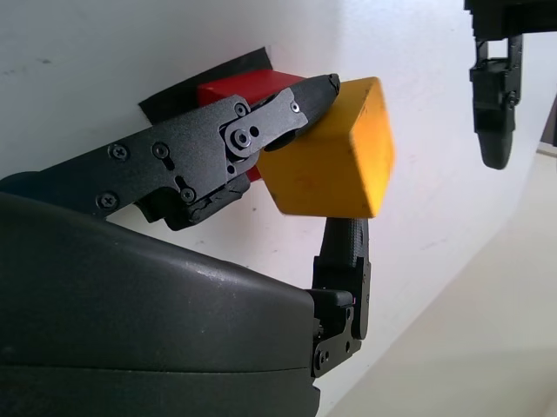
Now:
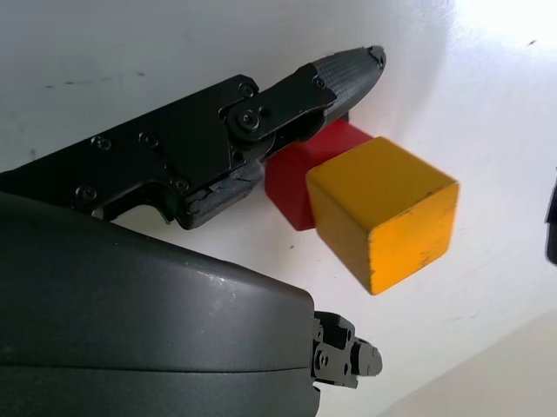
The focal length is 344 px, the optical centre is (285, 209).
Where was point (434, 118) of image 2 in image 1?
[355, 53]
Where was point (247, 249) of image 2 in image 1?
[211, 222]
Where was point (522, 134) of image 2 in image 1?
[440, 53]
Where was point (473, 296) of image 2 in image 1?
[438, 220]
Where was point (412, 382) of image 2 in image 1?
[406, 316]
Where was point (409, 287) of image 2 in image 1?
[377, 224]
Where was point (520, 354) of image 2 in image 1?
[493, 263]
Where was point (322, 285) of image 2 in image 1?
[295, 241]
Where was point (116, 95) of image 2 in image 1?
[27, 90]
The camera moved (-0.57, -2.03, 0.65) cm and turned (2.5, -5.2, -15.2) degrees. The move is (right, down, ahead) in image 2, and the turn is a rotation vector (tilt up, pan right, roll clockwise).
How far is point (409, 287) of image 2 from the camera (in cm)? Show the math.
Match in image 1: (377, 224)
Lens distortion: small
Corrected for the turn = (377, 224) rotated by (-2.5, 5.2, 15.2) degrees = (402, 268)
Disparity in y = 268 - 287 = -19 px
Pixels from centre = 268 - 209 = 59 px
Depth = (focal length · move down - pixels from centre · move ahead) / disparity = (344 · (-2.03) - 59 · 0.65) / (-19) = (-698.32 - 38.35) / (-19) = -736.67 / (-19) = 38.8 cm
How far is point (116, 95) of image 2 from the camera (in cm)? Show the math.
Match in image 1: (27, 90)
Lens distortion: small
Corrected for the turn = (27, 90) rotated by (-2.5, 5.2, 15.2) degrees = (111, 58)
Disparity in y = 58 - 95 = -37 px
Pixels from centre = 58 - 209 = -151 px
Depth = (focal length · move down - pixels from centre · move ahead) / disparity = (344 · (-2.03) - (-151) · 0.65) / (-37) = (-698.32 - (-98.15)) / (-37) = -600.17 / (-37) = 16.2 cm
